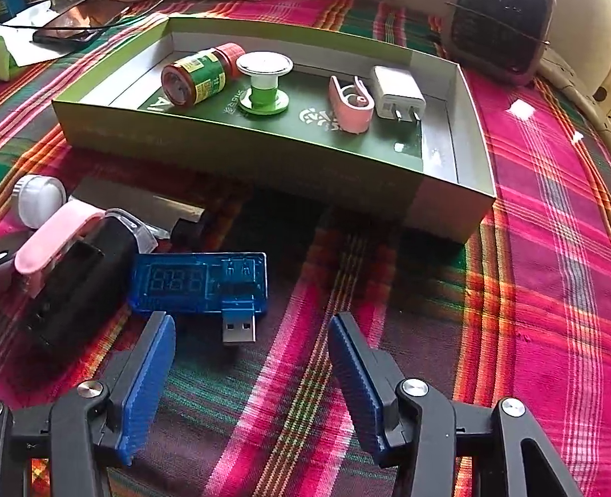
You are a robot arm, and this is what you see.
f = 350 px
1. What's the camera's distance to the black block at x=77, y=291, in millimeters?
109 millimeters
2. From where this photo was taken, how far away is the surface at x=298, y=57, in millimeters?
247 millimeters
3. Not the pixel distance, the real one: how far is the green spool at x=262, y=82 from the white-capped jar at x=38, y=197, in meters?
0.142 meters
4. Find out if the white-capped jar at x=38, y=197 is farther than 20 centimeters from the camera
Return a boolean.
false
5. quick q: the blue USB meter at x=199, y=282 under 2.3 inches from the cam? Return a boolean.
false
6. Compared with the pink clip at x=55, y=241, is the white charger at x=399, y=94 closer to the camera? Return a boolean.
false
